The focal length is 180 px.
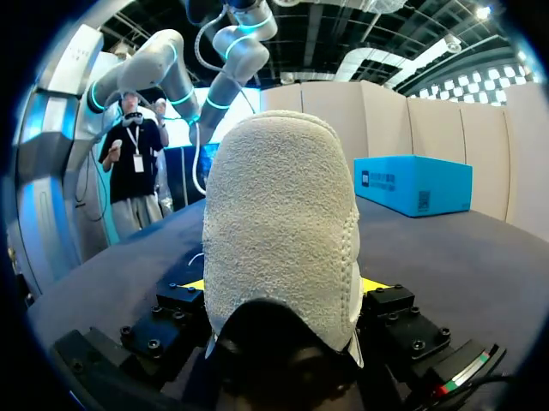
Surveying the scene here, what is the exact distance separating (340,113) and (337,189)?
1946 millimetres

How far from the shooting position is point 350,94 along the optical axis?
1.55 m

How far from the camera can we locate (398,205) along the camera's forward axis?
1.279 ft

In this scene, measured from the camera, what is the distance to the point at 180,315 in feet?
0.20

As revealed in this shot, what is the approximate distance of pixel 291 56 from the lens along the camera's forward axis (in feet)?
13.42

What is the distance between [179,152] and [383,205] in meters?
1.85

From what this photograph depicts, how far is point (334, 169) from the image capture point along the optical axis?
0.222ft

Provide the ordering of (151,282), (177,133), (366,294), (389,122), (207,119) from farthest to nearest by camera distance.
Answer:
1. (389,122)
2. (177,133)
3. (207,119)
4. (151,282)
5. (366,294)

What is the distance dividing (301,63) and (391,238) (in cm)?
638.4

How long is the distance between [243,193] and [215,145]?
6.335 feet

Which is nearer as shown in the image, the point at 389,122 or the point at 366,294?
the point at 366,294

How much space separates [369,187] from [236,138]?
1.854 feet

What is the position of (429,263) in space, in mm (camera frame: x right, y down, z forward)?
(175, 64, 163)

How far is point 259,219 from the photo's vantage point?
0.202 feet

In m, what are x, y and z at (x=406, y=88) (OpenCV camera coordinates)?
(3.843, -3.935, 3.839)

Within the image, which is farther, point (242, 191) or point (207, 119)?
point (207, 119)

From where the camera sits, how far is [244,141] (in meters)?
0.07

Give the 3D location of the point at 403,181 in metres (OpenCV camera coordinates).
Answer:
(0.279, -0.071, 0.363)

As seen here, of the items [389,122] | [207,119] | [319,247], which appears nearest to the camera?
[319,247]

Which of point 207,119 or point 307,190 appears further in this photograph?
point 207,119

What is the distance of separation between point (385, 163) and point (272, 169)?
478 mm

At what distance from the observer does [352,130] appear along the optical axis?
5.403 feet

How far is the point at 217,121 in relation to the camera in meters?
0.51
